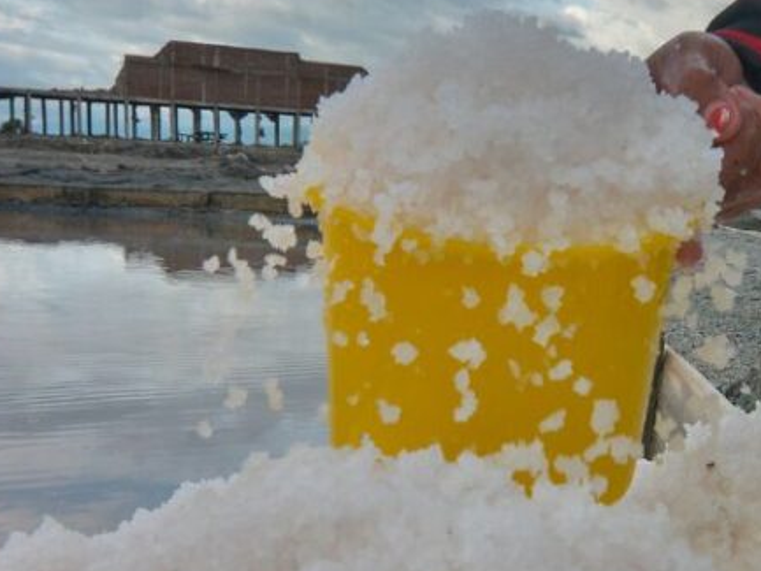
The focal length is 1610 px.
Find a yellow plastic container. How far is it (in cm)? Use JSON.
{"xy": [494, 350], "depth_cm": 83.6}
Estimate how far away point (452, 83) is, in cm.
81.6
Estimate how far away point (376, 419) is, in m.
0.863
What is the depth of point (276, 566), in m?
0.731
